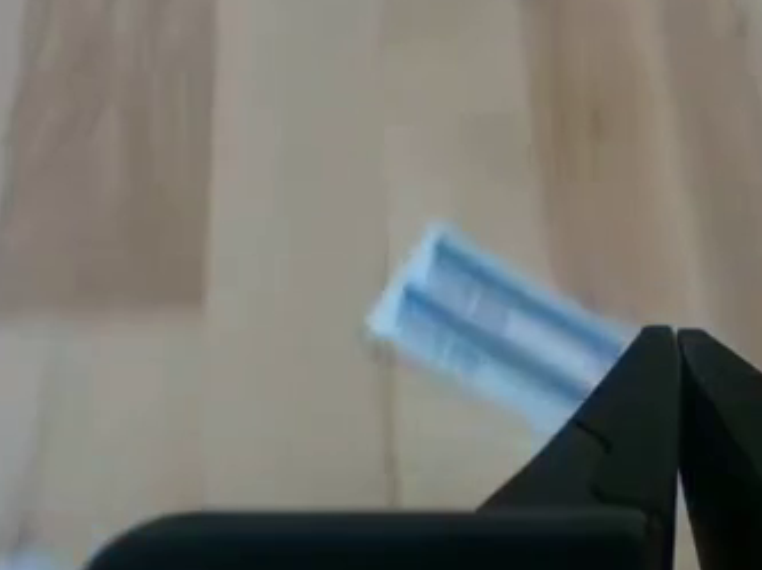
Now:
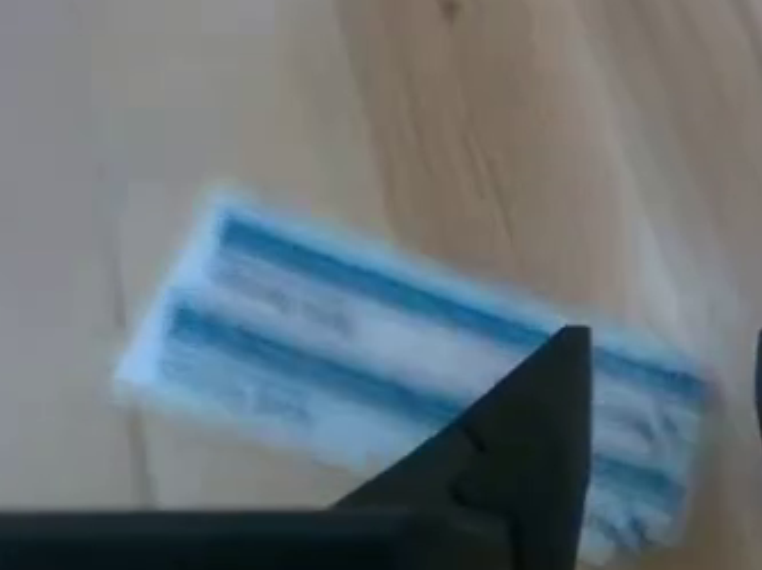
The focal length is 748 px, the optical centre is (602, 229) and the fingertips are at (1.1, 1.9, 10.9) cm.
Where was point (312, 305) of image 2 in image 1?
[484, 303]
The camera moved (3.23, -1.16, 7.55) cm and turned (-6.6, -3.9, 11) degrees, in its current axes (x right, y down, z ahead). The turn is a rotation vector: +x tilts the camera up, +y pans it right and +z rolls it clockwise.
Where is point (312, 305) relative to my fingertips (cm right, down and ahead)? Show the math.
Match in image 1: (484, 303)
Lens distortion: small
Corrected for the turn = (484, 303) rotated by (6.6, 3.9, -11) degrees = (544, 233)
Parallax in x = 544 - 312 = 232 px
Pixels from centre = 544 - 602 = -58 px
Depth = (focal length * move right - pixels from centre * move ahead) / parallax = (748 * 3.23 - (-58) * 7.55) / 232 = (2416.04 - (-437.9)) / 232 = 2853.94 / 232 = 12.3 cm
Right of the camera = (x - centre x) * depth / focal length = (312 - 602) * 12.3 / 748 = -4.8 cm
Down from the camera = (y - centre y) * depth / focal length = (305 - 229) * 12.3 / 748 = 1.2 cm
From the fingertips = (right, down, depth) - fingertips = (-4.8, 1.2, 12.3) - (1.1, 1.9, 10.9) = (-5.9, -0.7, 1.4) cm
Is that point where the fingertips would close? no
